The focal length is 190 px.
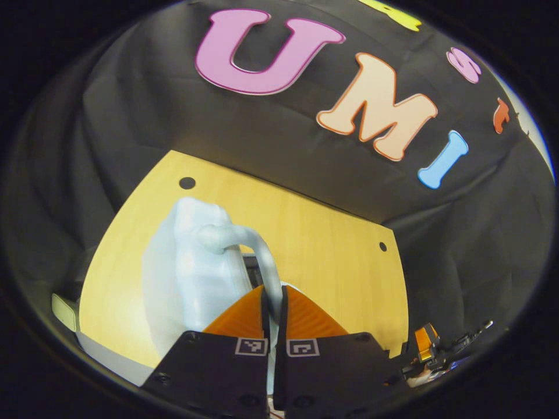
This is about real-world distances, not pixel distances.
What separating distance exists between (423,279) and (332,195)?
70.9 centimetres

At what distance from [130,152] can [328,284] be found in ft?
3.022

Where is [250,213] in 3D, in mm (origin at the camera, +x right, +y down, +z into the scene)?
(-88, 15, 551)

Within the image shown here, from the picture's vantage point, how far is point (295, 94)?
1.240ft

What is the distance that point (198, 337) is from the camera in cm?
6.1

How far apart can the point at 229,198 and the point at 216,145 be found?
0.653 ft

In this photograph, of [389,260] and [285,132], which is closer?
[285,132]

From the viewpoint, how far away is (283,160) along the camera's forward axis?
0.565m

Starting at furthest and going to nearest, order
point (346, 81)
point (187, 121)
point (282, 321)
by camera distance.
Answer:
point (187, 121) → point (346, 81) → point (282, 321)

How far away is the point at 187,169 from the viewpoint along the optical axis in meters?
0.554

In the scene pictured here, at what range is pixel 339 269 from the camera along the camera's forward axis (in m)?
0.541

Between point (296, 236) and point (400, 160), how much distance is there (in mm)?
457

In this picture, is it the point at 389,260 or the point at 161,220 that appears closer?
the point at 161,220

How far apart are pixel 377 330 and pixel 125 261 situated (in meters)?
0.755

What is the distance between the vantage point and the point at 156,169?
50.5cm

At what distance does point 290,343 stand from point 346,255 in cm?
58.1

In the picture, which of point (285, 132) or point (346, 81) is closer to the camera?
point (346, 81)

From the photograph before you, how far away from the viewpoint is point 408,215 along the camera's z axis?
0.694 meters

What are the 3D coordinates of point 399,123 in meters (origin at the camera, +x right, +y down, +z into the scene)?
(0.348, -0.289, 0.406)

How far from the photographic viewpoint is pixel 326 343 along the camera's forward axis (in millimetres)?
62

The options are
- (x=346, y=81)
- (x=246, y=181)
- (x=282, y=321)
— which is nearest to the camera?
(x=282, y=321)

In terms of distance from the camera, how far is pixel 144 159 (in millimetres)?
592

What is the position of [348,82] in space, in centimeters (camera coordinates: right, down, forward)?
(16.8, -35.4, 33.0)
